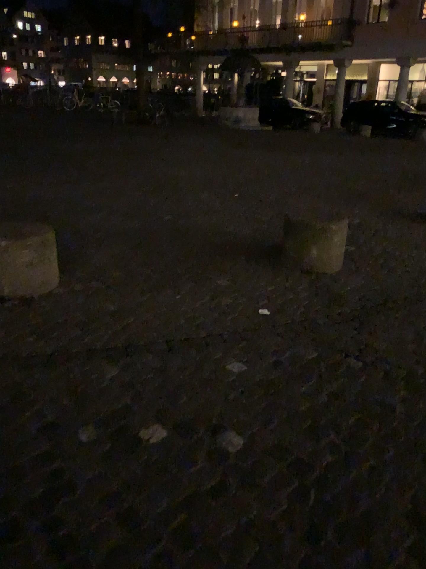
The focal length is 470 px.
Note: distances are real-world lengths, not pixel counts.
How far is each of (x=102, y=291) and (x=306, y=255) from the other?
154 cm

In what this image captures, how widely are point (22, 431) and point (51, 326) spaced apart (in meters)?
0.93

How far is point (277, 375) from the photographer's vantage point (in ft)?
7.52

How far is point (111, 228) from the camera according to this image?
448 centimetres

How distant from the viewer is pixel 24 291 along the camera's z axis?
3.06 m

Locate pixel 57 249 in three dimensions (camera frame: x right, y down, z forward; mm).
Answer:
(-1293, -245, 3936)

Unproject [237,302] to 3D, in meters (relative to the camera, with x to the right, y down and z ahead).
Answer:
(0.17, 0.16, 3.09)

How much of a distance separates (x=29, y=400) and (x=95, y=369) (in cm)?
36

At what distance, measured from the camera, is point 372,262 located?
3.85 meters

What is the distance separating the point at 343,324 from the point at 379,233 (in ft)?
6.59

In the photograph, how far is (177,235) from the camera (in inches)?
171

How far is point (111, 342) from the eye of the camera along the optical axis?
2590 millimetres

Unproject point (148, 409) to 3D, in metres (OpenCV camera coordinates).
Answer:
(-0.27, 0.56, 2.02)

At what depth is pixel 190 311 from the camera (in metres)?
2.96

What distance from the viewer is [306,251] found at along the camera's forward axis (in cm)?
356

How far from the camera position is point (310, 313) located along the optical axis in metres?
3.00

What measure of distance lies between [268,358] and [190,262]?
57.0 inches
